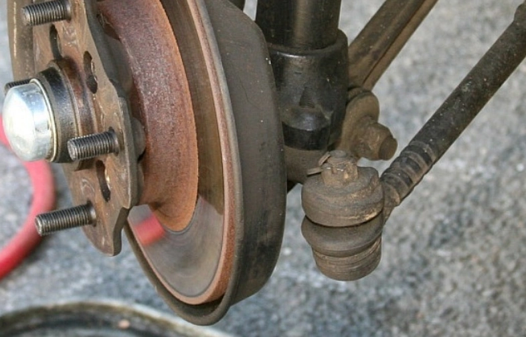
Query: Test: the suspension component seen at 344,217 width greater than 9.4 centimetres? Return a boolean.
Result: false
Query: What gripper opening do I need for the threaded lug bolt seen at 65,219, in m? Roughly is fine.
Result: approx. 0.01 metres
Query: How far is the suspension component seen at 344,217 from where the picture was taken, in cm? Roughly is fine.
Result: approx. 70 centimetres
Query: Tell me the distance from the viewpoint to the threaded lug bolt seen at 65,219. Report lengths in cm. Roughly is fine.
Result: approx. 75 centimetres
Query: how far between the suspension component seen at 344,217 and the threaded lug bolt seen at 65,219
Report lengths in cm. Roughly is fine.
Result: approx. 16 centimetres
